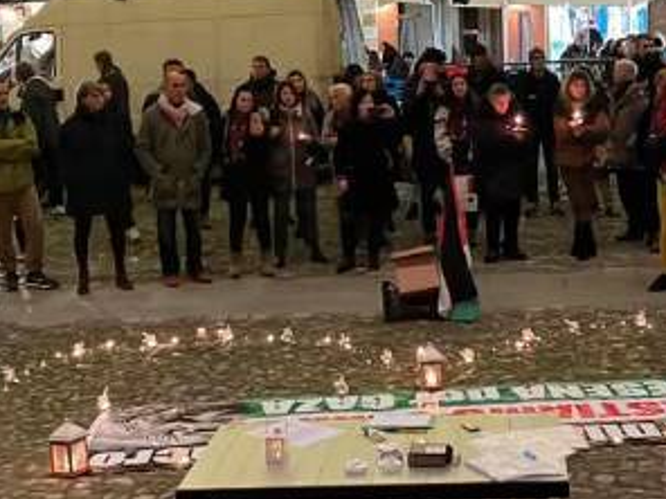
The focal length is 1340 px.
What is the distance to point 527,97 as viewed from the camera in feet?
45.3

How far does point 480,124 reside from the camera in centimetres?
1104

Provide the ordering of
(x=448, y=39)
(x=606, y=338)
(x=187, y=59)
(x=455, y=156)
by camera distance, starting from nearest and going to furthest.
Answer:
(x=606, y=338) < (x=455, y=156) < (x=187, y=59) < (x=448, y=39)

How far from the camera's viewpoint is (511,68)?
15.9 m

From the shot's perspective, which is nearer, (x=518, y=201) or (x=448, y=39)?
(x=518, y=201)

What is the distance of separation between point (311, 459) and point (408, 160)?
25.6ft

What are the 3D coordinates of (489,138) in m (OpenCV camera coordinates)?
(1.29, -0.92, 10.95)

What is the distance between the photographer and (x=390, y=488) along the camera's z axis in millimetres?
4036

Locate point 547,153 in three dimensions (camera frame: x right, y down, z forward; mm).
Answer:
(2245, -998, 13836)

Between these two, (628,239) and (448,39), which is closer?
(628,239)

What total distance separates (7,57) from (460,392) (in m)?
10.0

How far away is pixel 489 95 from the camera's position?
36.4 feet

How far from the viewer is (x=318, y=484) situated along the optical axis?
4.07m

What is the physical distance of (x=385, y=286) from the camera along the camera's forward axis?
370 inches

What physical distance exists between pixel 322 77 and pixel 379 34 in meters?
9.22

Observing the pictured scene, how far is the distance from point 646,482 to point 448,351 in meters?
2.64

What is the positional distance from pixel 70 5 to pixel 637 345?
9558 millimetres

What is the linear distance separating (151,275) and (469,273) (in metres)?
3.39

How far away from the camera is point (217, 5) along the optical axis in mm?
15356

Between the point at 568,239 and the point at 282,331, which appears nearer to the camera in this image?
the point at 282,331

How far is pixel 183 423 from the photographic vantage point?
7.10 metres

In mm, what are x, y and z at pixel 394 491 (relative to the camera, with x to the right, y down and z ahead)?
(188, 725, 4036)

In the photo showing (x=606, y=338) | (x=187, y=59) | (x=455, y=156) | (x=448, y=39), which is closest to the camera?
(x=606, y=338)
